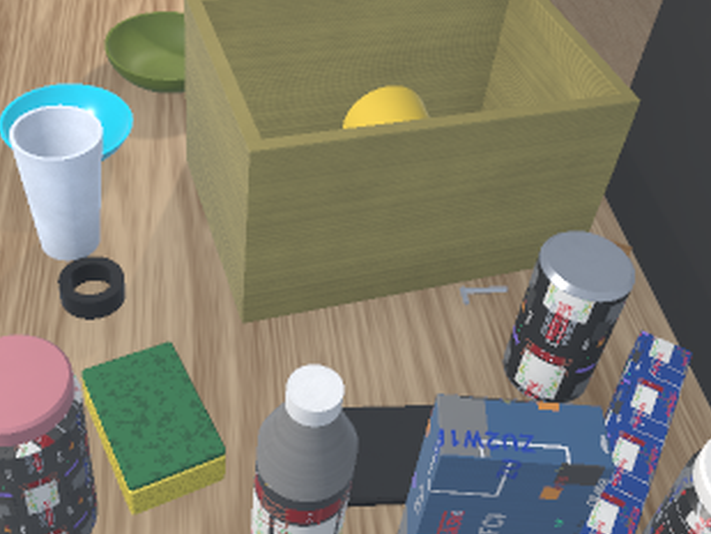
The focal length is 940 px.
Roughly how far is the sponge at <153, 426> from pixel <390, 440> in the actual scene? 6.4 inches
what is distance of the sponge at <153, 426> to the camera 23.9 inches
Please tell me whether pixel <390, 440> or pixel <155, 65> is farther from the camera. pixel <155, 65>
